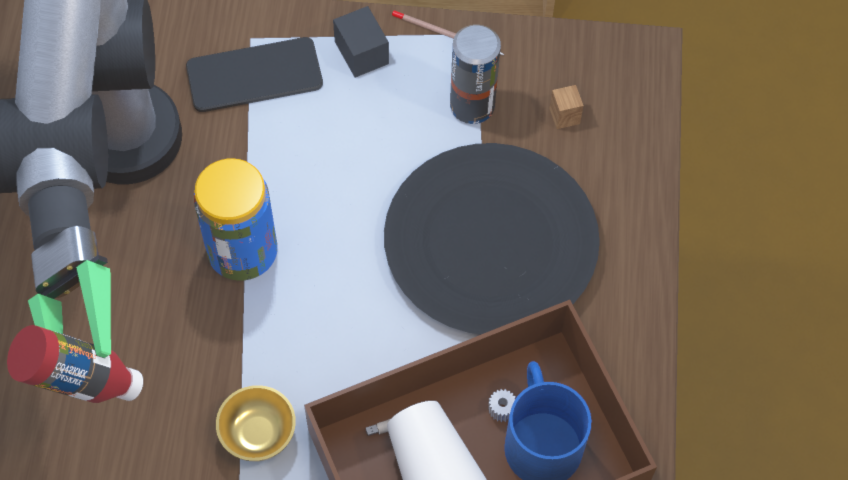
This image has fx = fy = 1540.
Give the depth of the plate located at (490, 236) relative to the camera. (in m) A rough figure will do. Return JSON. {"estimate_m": 1.7}
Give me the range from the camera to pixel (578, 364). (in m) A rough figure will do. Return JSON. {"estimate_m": 1.7}
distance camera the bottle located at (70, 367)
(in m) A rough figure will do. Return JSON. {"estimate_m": 1.4}
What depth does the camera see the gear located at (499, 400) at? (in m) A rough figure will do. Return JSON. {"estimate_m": 1.6}
